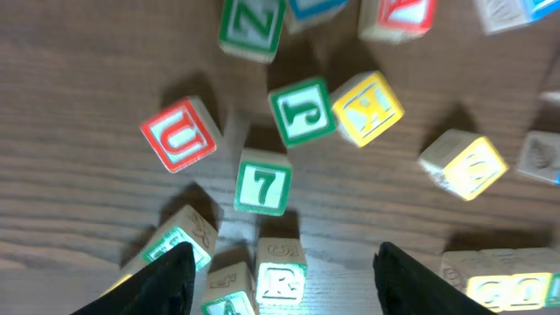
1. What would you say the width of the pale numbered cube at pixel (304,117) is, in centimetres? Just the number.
3.0
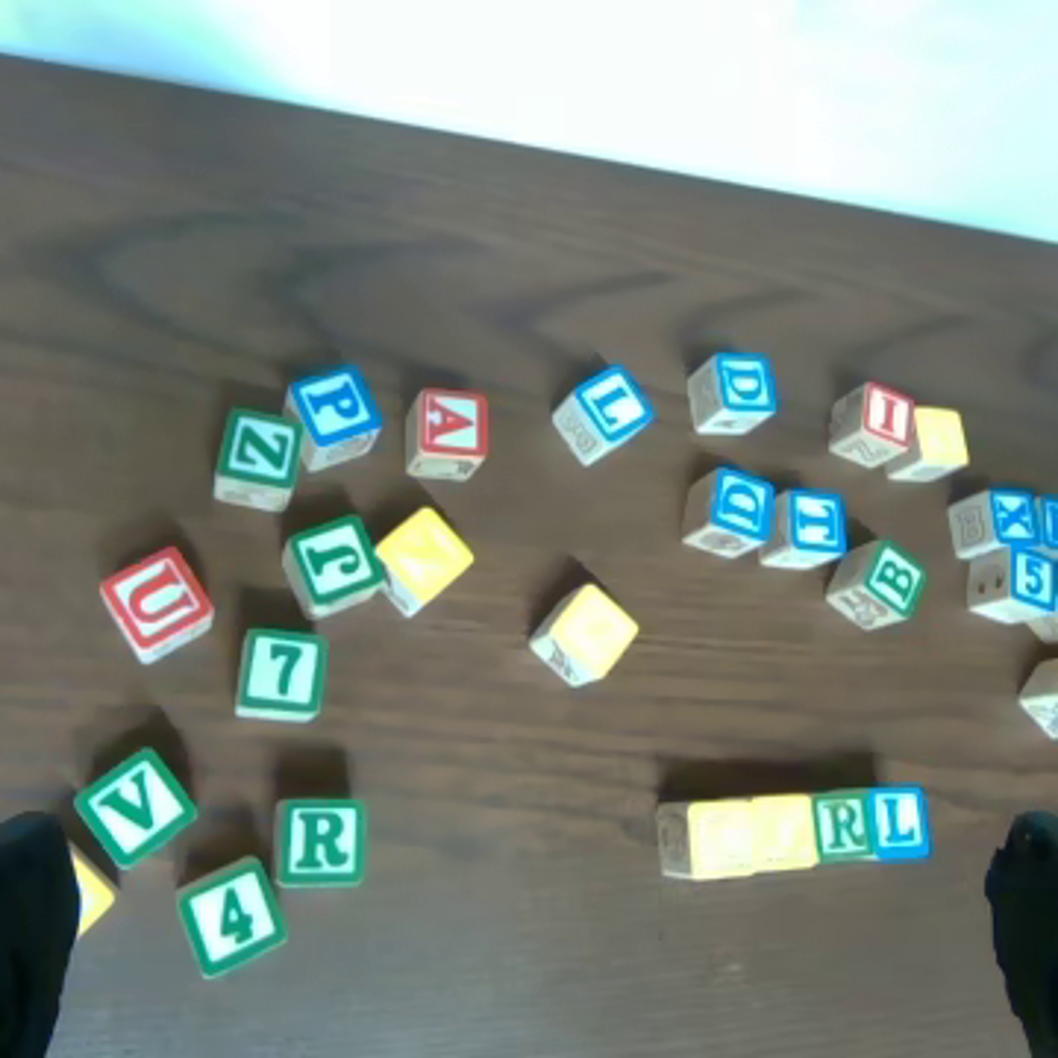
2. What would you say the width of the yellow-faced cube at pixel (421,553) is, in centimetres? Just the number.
3.6
